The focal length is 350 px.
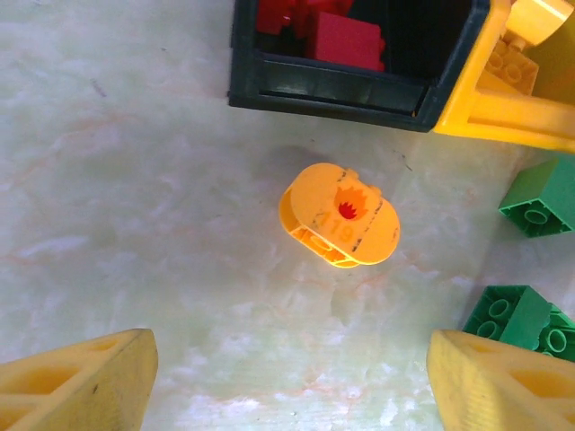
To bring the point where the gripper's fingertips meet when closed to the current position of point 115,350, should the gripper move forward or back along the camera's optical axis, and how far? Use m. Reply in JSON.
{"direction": "back", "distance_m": 0.020}

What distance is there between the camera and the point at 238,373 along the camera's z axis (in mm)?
183

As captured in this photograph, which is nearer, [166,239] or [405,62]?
[166,239]

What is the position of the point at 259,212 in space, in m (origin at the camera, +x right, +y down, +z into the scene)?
(-0.016, -0.002, 0.203)

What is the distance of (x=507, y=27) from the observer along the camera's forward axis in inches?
8.85

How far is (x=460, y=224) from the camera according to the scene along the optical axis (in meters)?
0.23

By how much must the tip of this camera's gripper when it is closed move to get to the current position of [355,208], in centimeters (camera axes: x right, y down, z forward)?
(3.4, -3.3, 8.8)

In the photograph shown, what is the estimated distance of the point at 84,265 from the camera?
17.7cm

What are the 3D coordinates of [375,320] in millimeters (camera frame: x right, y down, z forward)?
(51, 62, 206)

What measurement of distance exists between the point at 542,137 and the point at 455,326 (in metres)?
0.13

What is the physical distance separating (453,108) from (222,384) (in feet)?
0.64

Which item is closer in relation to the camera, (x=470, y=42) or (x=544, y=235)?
(x=470, y=42)

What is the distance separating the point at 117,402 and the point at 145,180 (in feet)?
0.46

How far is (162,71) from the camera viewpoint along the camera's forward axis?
206 millimetres

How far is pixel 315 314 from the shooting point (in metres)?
0.20

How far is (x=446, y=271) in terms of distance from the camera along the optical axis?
224 mm

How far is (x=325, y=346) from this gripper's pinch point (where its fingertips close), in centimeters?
11.2

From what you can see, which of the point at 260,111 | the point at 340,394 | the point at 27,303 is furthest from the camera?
the point at 260,111

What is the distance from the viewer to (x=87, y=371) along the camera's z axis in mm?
65

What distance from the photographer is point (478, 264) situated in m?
0.23

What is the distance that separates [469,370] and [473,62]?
0.538 ft

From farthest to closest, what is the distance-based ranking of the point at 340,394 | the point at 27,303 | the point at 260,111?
the point at 260,111 > the point at 340,394 > the point at 27,303

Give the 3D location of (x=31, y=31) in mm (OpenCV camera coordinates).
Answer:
(-141, -101, 194)

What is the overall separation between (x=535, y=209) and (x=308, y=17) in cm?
18.6

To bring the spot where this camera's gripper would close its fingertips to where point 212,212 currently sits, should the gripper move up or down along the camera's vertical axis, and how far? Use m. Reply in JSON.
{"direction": "up", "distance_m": 0.031}

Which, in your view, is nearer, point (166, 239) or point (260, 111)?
point (166, 239)

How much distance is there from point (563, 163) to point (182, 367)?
25.9cm
